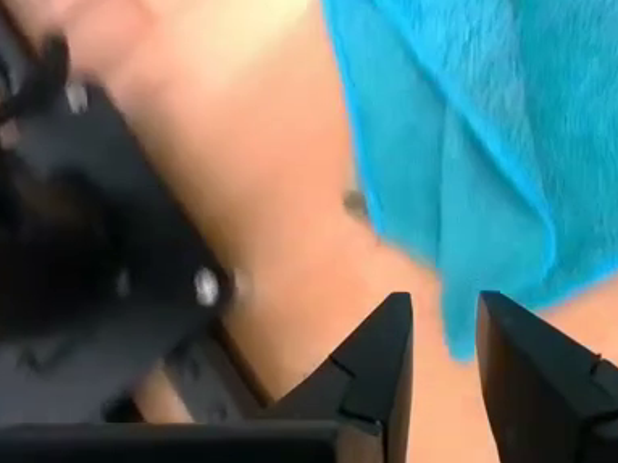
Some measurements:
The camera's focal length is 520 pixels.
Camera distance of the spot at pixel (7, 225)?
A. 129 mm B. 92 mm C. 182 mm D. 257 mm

C

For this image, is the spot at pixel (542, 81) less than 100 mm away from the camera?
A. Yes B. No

B

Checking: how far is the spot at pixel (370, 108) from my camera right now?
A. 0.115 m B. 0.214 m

B

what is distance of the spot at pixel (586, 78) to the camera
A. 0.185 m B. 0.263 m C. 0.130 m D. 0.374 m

A

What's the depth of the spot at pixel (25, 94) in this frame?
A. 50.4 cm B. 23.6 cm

B

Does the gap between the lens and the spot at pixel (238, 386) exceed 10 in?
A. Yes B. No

B

